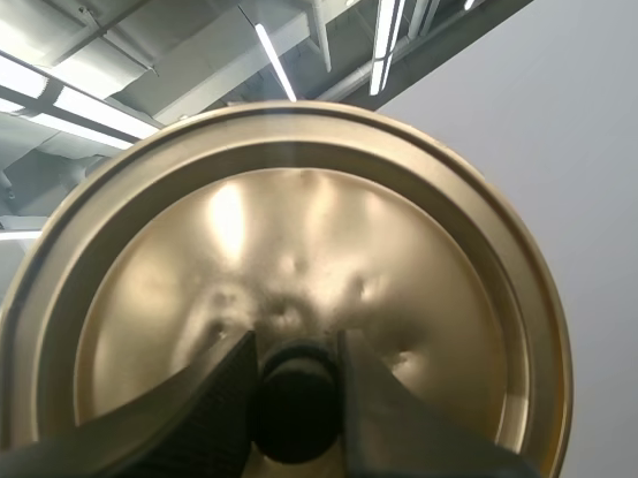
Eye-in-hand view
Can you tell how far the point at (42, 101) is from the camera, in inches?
43.5 in.
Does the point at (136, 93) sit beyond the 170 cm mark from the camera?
Yes.
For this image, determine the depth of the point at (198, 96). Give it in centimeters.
293.3 cm.
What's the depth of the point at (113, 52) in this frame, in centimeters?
220.4 cm.
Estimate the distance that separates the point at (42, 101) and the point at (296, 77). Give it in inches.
98.9 in.
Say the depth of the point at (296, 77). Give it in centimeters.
339.8 cm.
